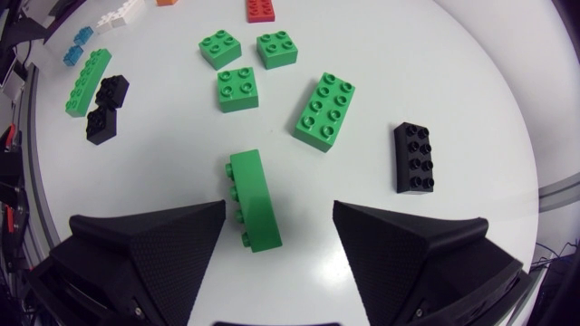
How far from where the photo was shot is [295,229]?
0.487 feet

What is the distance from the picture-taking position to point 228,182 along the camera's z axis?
0.155 m

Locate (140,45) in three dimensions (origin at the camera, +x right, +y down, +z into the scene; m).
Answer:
(-0.183, -0.139, 0.194)

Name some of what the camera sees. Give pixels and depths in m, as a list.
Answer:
- black eight-stud brick (416, 158): 0.150 m
- flat green eight-stud brick (323, 111): 0.158 m

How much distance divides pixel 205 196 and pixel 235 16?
0.702 ft

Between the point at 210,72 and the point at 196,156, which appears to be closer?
the point at 196,156

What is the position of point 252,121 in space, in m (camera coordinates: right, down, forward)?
(-0.025, -0.026, 0.171)

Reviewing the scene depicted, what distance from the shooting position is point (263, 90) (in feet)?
0.595

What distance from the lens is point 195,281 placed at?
7.4 centimetres

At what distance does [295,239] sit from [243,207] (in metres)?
0.052

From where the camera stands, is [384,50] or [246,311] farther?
[384,50]

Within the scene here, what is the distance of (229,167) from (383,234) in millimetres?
101

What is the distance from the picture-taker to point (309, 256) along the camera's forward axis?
14.3cm

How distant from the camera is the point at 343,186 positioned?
0.527 ft

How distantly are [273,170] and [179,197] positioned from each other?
0.259 ft

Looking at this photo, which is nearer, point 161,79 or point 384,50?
point 161,79

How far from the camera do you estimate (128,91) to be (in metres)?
0.173

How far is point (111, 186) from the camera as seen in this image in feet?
0.469
